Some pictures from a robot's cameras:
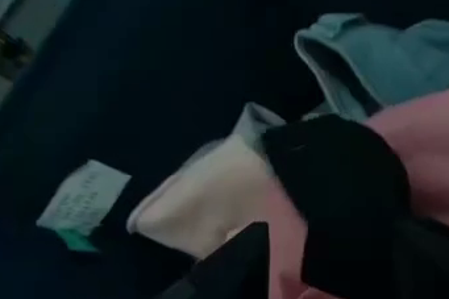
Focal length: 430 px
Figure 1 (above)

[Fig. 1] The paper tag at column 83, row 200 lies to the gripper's left.
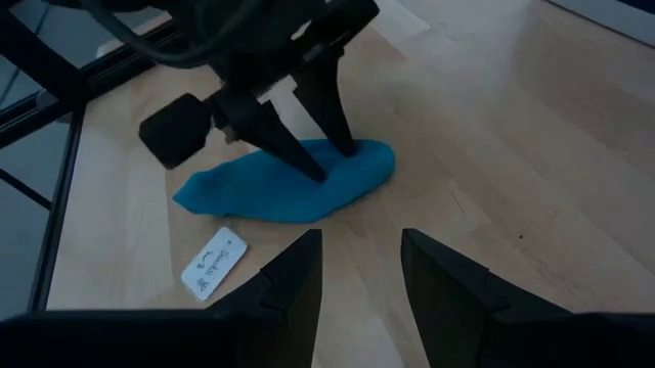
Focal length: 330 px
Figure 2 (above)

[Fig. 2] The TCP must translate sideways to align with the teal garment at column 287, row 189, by 4.4cm left.
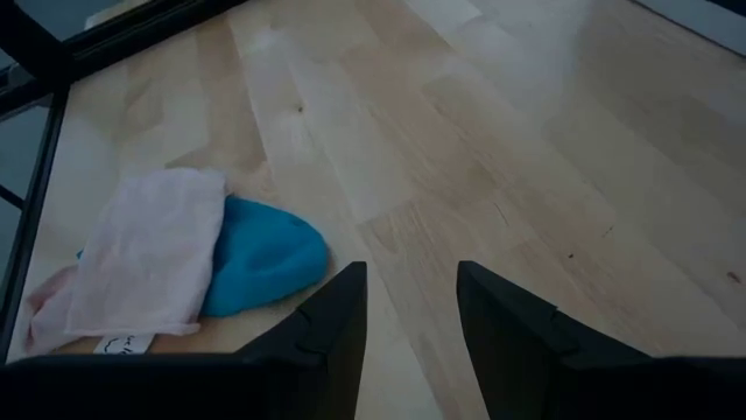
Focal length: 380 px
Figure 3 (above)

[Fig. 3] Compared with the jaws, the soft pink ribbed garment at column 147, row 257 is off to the left.
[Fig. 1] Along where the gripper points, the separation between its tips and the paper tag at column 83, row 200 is 14.1cm.
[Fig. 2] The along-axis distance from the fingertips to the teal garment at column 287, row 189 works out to 15.0cm.
